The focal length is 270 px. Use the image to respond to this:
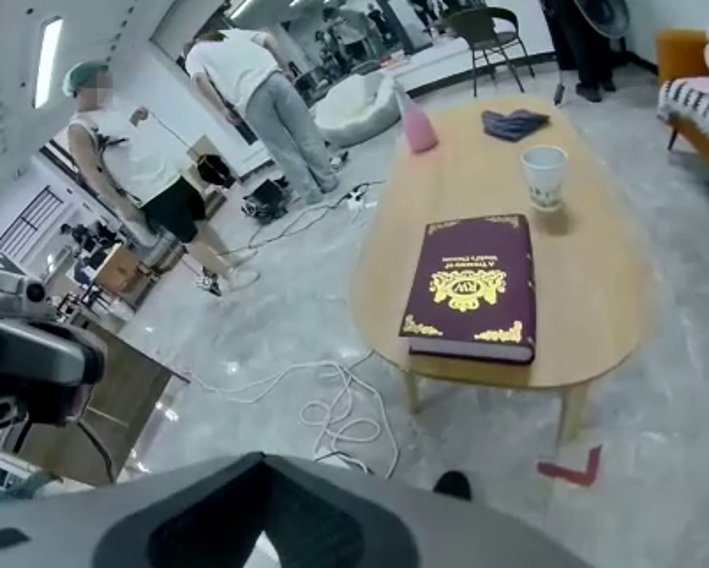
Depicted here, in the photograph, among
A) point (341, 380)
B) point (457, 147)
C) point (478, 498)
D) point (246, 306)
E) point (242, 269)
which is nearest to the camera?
point (478, 498)

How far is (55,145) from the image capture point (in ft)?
7.891

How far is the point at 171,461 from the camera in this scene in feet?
2.943

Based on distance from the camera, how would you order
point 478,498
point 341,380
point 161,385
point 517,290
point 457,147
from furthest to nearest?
point 161,385 > point 341,380 > point 457,147 > point 478,498 > point 517,290

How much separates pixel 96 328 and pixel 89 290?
2.880m

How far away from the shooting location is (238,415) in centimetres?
96.2

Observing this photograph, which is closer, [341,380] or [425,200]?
[425,200]

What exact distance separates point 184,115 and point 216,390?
4188mm

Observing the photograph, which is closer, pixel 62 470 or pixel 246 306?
pixel 62 470

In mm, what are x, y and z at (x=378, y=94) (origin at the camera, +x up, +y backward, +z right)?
(1802, -2443, 313)

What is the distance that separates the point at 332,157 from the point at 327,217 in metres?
1.048

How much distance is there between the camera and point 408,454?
651mm

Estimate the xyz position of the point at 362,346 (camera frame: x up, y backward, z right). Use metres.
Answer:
(-0.226, -0.976, 0.034)

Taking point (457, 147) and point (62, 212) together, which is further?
point (62, 212)

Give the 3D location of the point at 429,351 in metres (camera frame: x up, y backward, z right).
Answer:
(-0.085, -0.351, 0.100)

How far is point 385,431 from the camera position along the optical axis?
2.363ft

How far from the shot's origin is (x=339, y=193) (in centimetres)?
198.7

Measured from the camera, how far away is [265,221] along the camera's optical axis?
7.641 ft

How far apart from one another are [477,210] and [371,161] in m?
1.814

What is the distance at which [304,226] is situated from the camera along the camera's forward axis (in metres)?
1.885

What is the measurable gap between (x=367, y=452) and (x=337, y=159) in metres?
2.372

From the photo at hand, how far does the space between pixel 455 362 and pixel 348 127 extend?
262.4 centimetres

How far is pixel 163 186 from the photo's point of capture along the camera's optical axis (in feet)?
3.735
